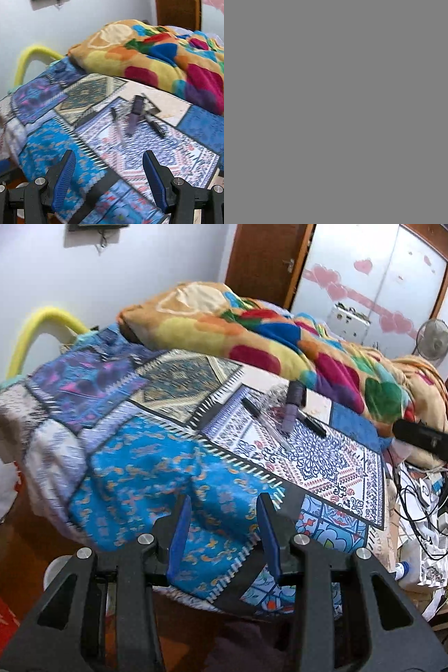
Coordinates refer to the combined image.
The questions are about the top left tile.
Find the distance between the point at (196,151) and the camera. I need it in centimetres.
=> 26.4 centimetres or so.
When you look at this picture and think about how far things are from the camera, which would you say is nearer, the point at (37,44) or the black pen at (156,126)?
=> The black pen at (156,126) is closer to the camera.
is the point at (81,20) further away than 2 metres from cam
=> No
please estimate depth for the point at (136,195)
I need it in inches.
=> I'd estimate 8.9 inches.
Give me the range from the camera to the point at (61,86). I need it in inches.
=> Approximately 19.9 inches.
